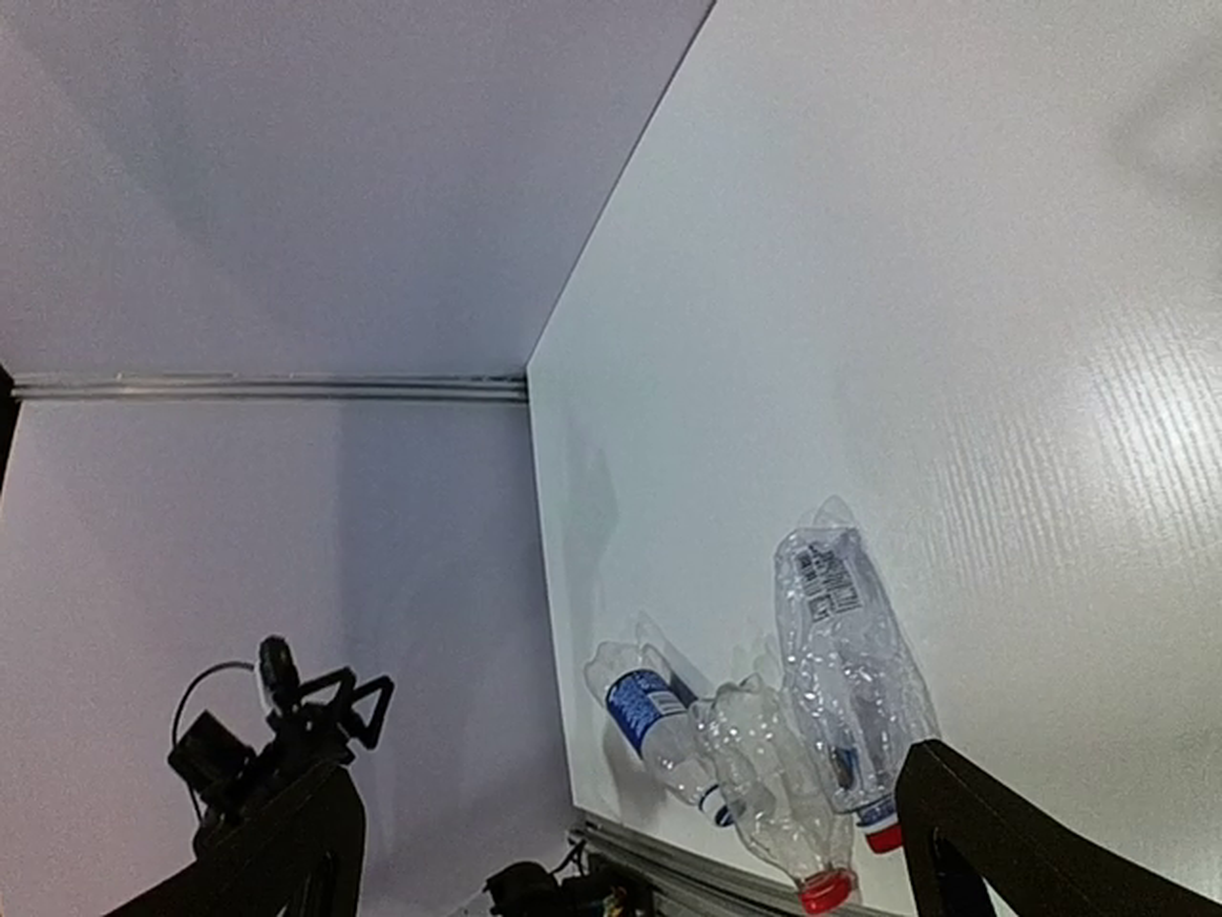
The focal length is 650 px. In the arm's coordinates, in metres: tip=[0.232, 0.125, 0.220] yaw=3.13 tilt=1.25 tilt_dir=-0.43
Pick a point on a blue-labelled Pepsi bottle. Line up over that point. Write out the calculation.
Blue-labelled Pepsi bottle: pixel (655, 711)
Where the gripper would land: (1189, 577)
Offset right in the picture ≈ -0.355 m
Offset up in the picture ≈ -0.177 m
Picture right, in the arm's axes = (cos(yaw), sin(yaw)) = (cos(3.13), sin(3.13)) = (-1.000, 0.012)
Picture up, in the arm's axes = (-sin(yaw), cos(yaw)) = (-0.012, -1.000)
Move = offset right × picture right + offset up × picture up = -0.355 × (-1.000, 0.012) + (-0.177) × (-0.012, -1.000) = (0.357, 0.173) m
New position = tip + move = (0.232, 0.125) + (0.357, 0.173) = (0.589, 0.298) m
Length of the move = √(0.357² + 0.173²) = 0.397 m
Already lined up (within 0.02 m)? 0.397 ≥ 0.02, so no
